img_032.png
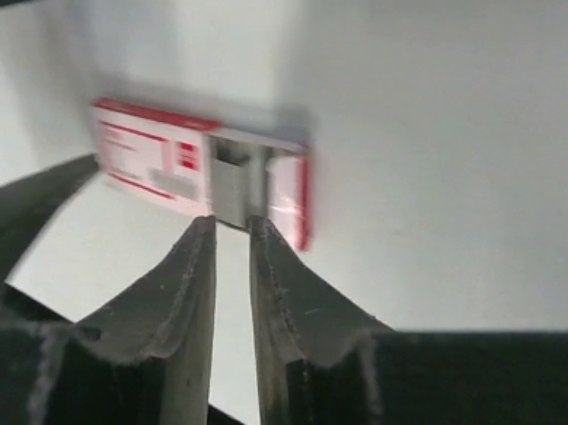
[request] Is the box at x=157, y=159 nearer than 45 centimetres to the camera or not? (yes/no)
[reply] Yes.
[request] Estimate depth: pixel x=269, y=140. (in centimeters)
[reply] Roughly 19.4 centimetres.
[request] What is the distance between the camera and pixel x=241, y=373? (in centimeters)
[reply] Roughly 26.7 centimetres.
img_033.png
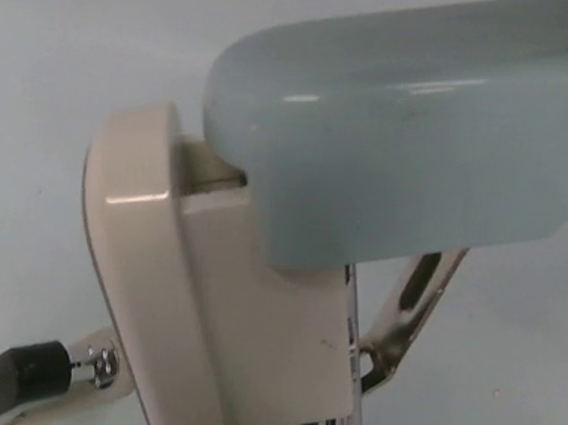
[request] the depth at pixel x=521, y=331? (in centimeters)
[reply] Roughly 20.1 centimetres.
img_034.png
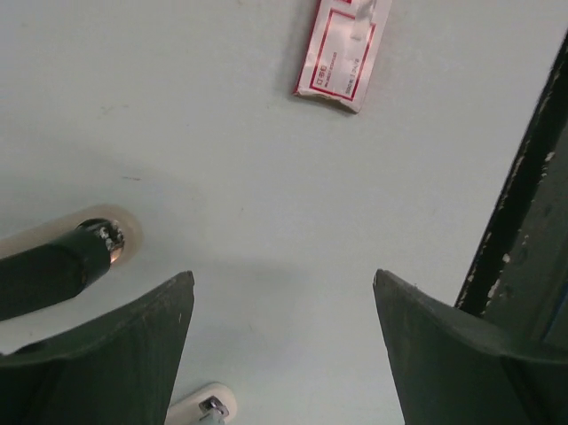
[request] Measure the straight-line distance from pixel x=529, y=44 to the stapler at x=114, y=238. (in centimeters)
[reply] Roughly 27.4 centimetres.
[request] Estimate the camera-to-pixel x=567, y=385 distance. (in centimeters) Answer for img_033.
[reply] Roughly 19.6 centimetres.
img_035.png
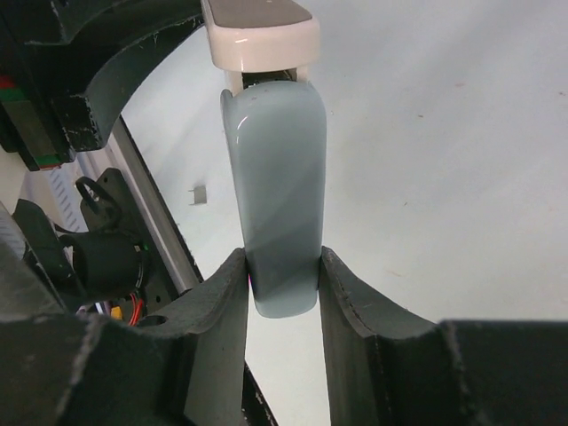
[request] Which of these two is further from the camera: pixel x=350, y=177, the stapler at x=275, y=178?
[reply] Pixel x=350, y=177.
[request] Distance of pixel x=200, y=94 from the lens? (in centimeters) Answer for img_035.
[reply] Roughly 31.6 centimetres.
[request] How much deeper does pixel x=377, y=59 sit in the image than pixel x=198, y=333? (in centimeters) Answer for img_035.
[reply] Roughly 17.4 centimetres.
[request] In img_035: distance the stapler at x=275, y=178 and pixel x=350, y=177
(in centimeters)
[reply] Roughly 14.9 centimetres.
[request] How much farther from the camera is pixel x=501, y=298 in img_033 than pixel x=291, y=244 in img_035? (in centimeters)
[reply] 8.2 centimetres.
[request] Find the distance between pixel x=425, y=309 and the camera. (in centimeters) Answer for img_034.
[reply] Roughly 9.2 centimetres.
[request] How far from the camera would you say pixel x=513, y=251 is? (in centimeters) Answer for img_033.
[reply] Roughly 19.6 centimetres.
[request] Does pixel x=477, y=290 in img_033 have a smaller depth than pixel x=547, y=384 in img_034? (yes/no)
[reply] No.
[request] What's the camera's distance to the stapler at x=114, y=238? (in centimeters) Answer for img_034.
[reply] Roughly 18.3 centimetres.
